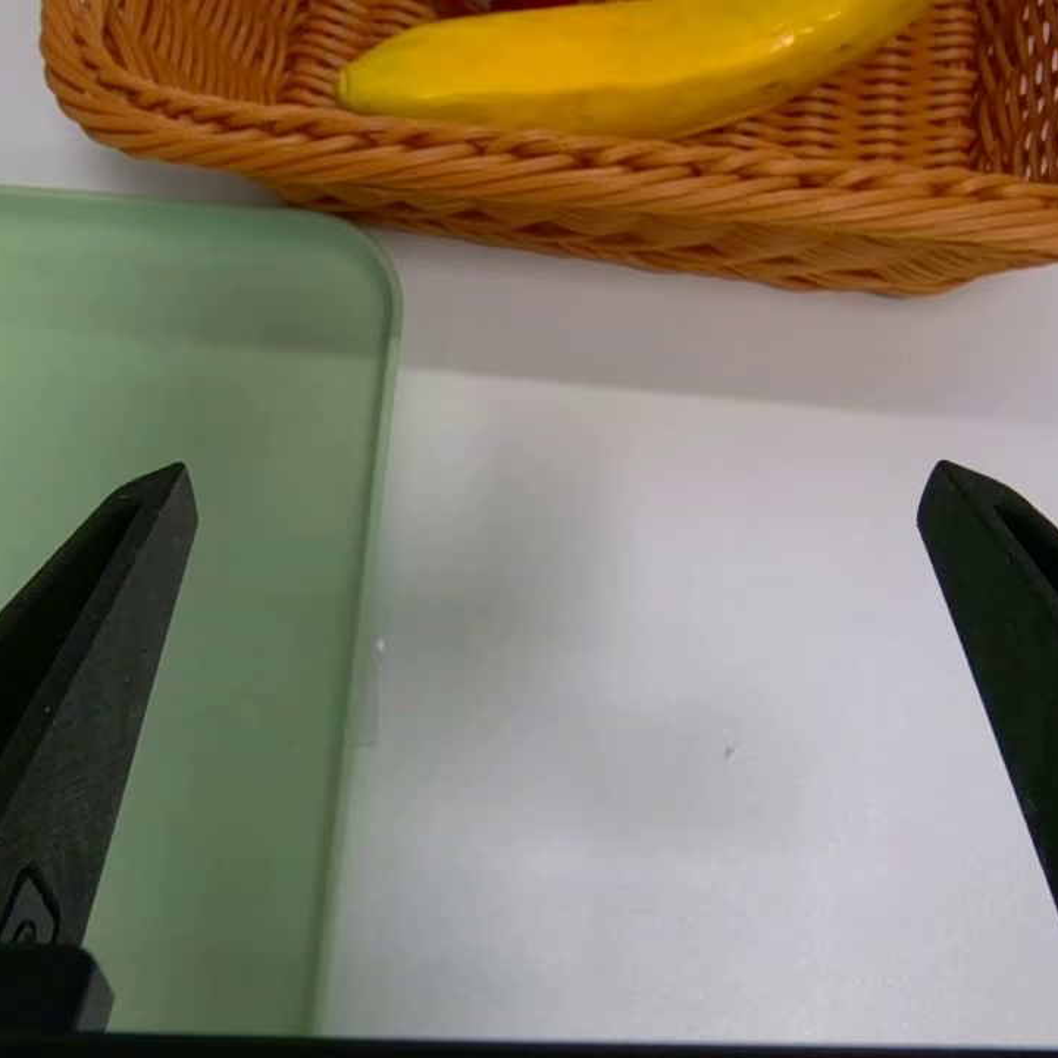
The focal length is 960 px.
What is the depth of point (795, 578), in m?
0.28
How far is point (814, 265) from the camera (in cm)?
28.1
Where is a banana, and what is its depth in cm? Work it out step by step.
Location: (637, 68)
Edge pixels: (346, 69), (841, 69)
Size in pixels = 841 − 346 = 495 px
True size ≈ 14.8 cm
Distance = focal length × true size / size in pixels = 960 × 14.8 / 495 = 28.7 cm
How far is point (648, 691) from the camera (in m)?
0.27
